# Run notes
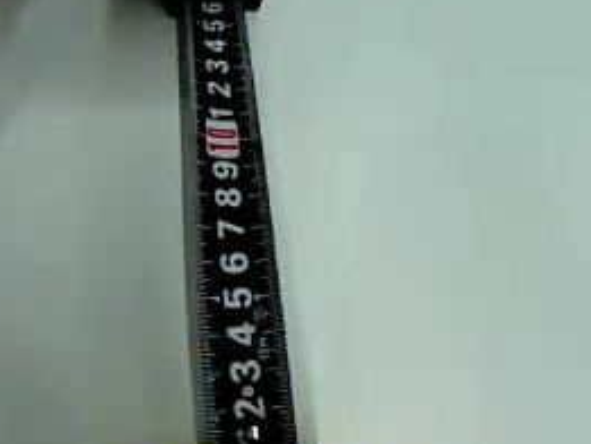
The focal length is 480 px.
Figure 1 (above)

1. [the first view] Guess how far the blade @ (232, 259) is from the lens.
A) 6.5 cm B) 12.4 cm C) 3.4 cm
B
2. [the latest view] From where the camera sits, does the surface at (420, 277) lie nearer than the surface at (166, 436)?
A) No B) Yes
A
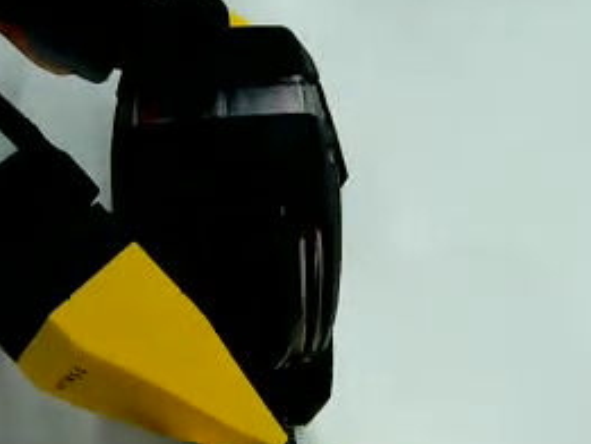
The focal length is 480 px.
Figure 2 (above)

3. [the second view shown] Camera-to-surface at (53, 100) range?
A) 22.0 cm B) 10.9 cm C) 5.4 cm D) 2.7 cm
A
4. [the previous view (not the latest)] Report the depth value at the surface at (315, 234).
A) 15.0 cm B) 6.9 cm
A
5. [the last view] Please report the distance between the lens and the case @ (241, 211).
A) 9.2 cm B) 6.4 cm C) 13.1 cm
A
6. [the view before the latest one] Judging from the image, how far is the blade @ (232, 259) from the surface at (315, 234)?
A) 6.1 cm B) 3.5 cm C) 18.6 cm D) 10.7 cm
B
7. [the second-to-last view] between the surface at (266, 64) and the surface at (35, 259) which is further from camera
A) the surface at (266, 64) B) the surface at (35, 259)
A
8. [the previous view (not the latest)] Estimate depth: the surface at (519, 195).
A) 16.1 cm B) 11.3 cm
A
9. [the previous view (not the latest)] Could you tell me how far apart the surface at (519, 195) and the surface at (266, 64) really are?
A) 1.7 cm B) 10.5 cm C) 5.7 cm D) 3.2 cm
B
